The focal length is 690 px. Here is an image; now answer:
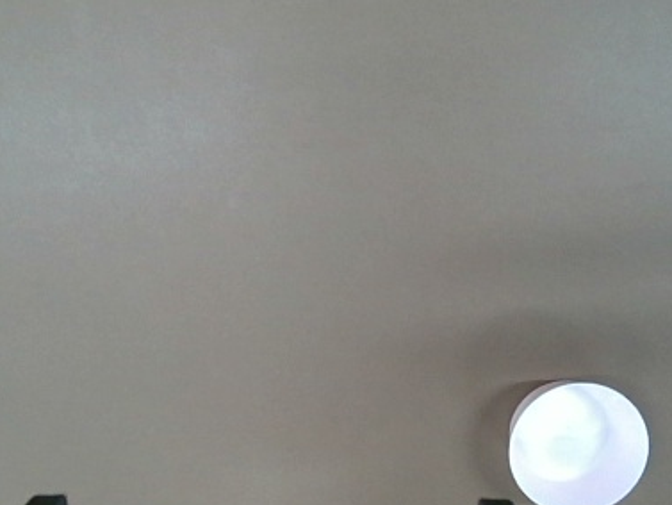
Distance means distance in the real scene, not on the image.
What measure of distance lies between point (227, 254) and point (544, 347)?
0.970 ft

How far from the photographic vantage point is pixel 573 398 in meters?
0.619

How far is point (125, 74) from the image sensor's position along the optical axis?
593 millimetres

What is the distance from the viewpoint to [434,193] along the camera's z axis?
23.85 inches

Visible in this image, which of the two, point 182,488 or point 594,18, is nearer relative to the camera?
point 594,18

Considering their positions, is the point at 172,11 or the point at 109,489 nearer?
the point at 172,11

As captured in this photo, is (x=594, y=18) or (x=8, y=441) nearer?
(x=594, y=18)

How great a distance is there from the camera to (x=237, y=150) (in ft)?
1.972

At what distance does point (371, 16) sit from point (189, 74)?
0.161m

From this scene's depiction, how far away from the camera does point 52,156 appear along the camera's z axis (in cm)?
60.1

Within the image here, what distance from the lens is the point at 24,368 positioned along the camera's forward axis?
0.623 m

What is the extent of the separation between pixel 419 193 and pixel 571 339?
0.190 metres

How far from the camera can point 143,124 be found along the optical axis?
598 millimetres

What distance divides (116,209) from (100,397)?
0.174 meters

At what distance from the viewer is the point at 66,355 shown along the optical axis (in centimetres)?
62.2

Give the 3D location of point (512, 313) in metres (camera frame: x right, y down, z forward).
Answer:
(0.157, 0.054, 0.618)

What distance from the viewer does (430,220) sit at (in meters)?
0.608

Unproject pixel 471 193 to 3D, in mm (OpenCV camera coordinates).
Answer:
(117, -51, 606)

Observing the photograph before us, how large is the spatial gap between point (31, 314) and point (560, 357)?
48.1 centimetres

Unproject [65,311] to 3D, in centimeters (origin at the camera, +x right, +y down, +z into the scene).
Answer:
(-24.6, 5.3, 61.7)

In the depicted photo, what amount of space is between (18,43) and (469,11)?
385mm
